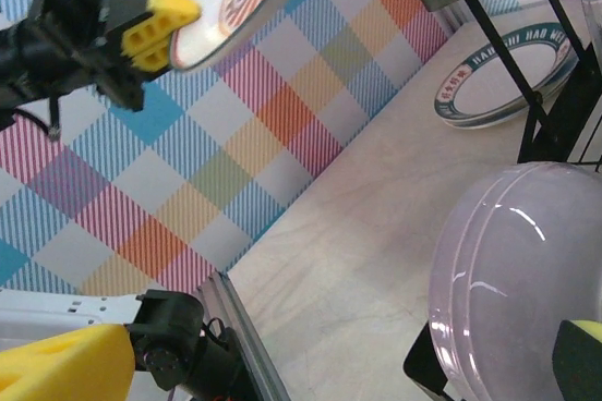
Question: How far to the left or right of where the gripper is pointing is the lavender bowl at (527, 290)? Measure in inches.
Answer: right 3.4 in

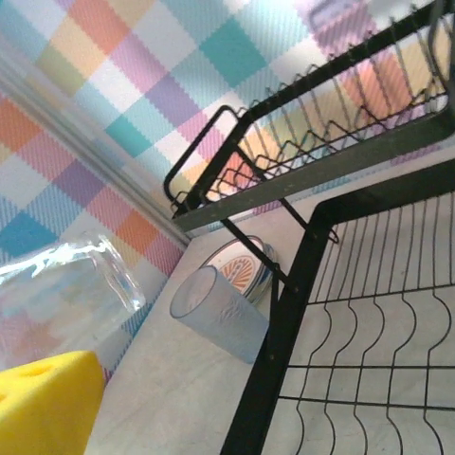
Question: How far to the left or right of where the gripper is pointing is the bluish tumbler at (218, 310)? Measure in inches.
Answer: left 3.1 in

